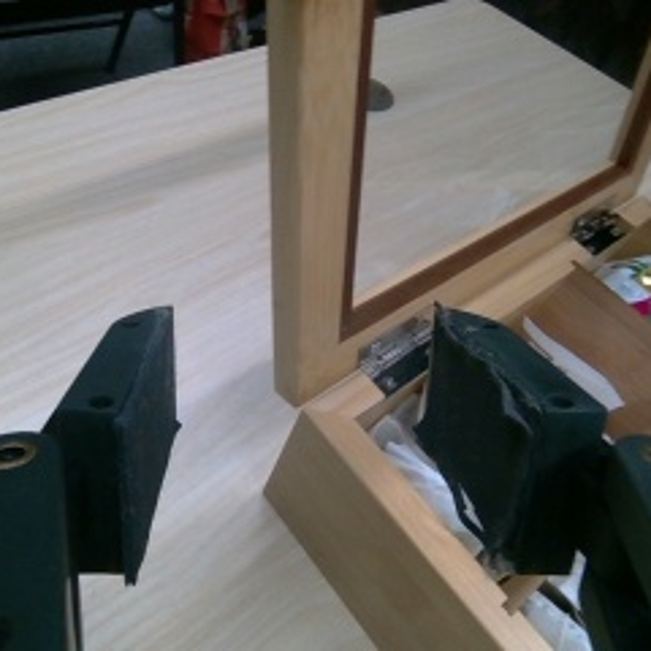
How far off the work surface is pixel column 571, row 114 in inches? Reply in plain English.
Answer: Pixel column 571, row 114 is 4.8 inches above the work surface.
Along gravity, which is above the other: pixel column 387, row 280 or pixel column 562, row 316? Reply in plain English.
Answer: The one that's higher is pixel column 387, row 280.
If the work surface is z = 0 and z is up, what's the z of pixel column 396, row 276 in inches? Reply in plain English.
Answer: Pixel column 396, row 276 is 3.6 inches above the work surface.
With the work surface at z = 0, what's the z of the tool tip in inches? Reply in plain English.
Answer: The tool tip's height over the work surface is 5.7 inches.
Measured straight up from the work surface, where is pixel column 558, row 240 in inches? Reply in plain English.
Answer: Pixel column 558, row 240 is 2.9 inches above the work surface.
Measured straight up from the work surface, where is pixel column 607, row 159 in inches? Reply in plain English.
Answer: Measured up from the work surface, pixel column 607, row 159 is at 3.7 inches.
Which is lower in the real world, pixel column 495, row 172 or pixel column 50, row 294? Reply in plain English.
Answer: The one that's lower is pixel column 50, row 294.
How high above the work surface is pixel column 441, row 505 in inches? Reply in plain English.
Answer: Measured up from the work surface, pixel column 441, row 505 is at 2.9 inches.
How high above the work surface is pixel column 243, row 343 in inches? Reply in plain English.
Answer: Relative to the work surface, the height of pixel column 243, row 343 is 0.0 inches.
